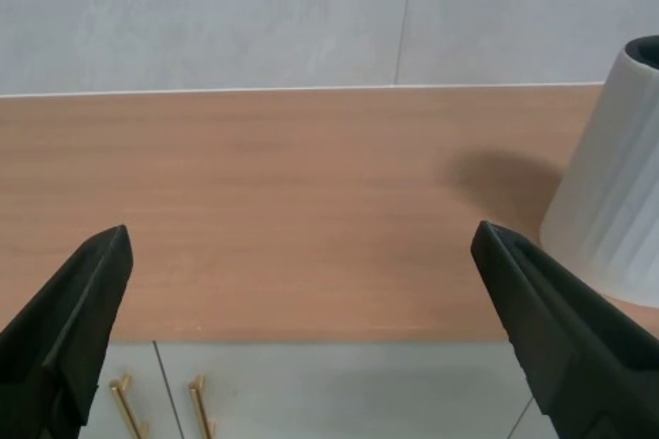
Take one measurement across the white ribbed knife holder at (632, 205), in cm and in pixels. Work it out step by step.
Physical span ≈ 22.7 cm
Endpoints: (632, 41), (632, 302)
Span in the image = 302 − 41 = 261 px
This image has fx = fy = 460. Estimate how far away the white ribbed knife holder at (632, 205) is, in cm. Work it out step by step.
Depth = focal length × physical span ÷ span in the image = 460 × 22.7 ÷ 261 = 40.0 cm
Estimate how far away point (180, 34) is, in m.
0.810
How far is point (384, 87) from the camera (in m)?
0.871
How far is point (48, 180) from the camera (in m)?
0.628
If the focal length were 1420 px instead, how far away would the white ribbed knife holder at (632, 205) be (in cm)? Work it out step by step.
Depth = focal length × physical span ÷ span in the image = 1420 × 22.7 ÷ 261 = 123.5 cm
